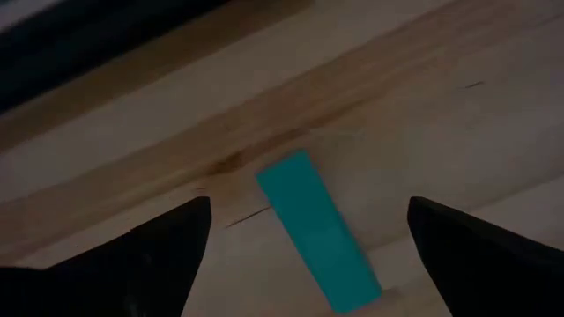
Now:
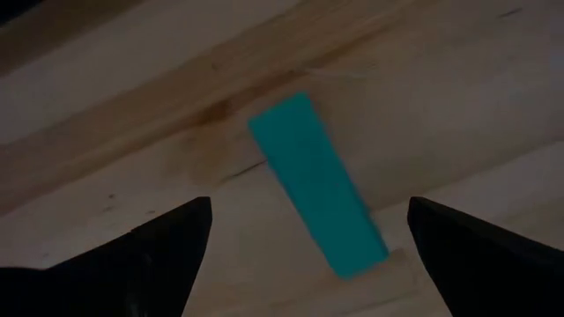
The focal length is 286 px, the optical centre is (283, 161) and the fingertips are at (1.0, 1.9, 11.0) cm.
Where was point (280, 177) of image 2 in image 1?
[284, 222]
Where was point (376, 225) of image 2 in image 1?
[371, 264]
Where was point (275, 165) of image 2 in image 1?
[279, 211]
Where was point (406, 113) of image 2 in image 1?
[395, 164]
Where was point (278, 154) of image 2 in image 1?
[282, 201]
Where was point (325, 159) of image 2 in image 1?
[324, 206]
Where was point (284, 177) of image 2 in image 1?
[287, 222]
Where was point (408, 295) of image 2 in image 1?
out of view
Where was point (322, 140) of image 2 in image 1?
[320, 190]
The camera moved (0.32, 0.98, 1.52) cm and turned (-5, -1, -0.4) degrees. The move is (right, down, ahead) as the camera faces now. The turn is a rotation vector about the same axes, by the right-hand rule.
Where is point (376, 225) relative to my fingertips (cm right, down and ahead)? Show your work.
Same point in image 1: (371, 264)
Lens distortion: small
With the camera's turn undone = (371, 264) rotated by (5, 1, 0.4) degrees = (373, 238)
Parallax in y = 238 - 225 = 13 px
Pixels from centre = 238 - 161 = 77 px
Depth = (focal length · move down - pixels from centre · move ahead) / parallax = (286 · 0.98 - 77 · 1.52) / 13 = (280.28 - 117.04) / 13 = 163.24 / 13 = 12.6 cm
Right of the camera = (x - centre x) · depth / focal length = (376 - 283) · 12.6 / 286 = 4.1 cm
Down from the camera = (y - centre y) · depth / focal length = (225 - 161) · 12.6 / 286 = 2.8 cm
Offset = (right, down, depth) - fingertips = (4.1, 2.8, 12.6) - (1.0, 1.9, 11.0) = (3.1, 0.9, 1.6) cm
Between the fingers? maybe
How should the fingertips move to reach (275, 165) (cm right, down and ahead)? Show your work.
Same point in image 1: (279, 211)
Lens distortion: small
With the camera's turn undone = (279, 211) rotated by (5, 1, 0.4) degrees = (284, 186)
Parallax in y = 186 - 165 = 21 px
Pixels from centre = 186 - 161 = 25 px
Depth = (focal length · move down - pixels from centre · move ahead) / parallax = (286 · 0.98 - 25 · 1.52) / 21 = (280.28 - 38) / 21 = 242.28 / 21 = 11.5 cm
Right of the camera = (x - centre x) · depth / focal length = (275 - 283) · 11.5 / 286 = -0.3 cm
Down from the camera = (y - centre y) · depth / focal length = (165 - 161) · 11.5 / 286 = 0.2 cm
Offset = (right, down, depth) - fingertips = (-0.3, 0.2, 11.5) - (1.0, 1.9, 11.0) = (-1.3, -1.7, 0.5) cm
Between the fingers? maybe
